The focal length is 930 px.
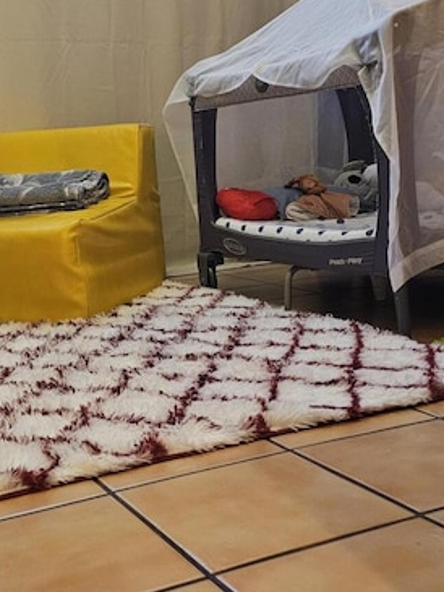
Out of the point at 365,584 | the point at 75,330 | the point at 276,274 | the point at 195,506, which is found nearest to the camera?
the point at 365,584

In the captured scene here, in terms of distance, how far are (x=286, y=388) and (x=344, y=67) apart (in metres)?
0.98

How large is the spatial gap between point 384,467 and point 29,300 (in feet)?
5.16

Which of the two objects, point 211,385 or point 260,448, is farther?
point 211,385

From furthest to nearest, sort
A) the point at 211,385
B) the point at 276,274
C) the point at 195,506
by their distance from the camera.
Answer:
the point at 276,274 > the point at 211,385 > the point at 195,506

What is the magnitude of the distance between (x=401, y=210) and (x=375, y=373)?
490 millimetres

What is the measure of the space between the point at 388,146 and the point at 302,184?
81 cm

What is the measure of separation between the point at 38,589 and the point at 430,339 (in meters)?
1.51

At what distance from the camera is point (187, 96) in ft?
10.7

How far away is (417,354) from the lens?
2203mm

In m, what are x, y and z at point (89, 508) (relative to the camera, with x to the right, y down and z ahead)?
(-0.20, 0.32, 1.45)

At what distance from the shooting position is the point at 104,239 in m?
2.96

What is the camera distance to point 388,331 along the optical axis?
2.51m

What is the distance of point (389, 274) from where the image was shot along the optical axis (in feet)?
7.71

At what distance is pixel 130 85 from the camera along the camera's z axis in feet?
12.8

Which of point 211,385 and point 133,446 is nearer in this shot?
point 133,446

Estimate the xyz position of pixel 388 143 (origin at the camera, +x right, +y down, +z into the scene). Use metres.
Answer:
(0.41, -0.38, 2.31)

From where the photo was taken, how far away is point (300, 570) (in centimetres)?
121

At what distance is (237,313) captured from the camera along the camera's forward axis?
9.28 ft

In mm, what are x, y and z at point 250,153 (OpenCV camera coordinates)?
(102, -517, 3340)

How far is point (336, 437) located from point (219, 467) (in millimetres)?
246

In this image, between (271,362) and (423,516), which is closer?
(423,516)

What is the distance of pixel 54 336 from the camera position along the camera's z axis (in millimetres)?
2614
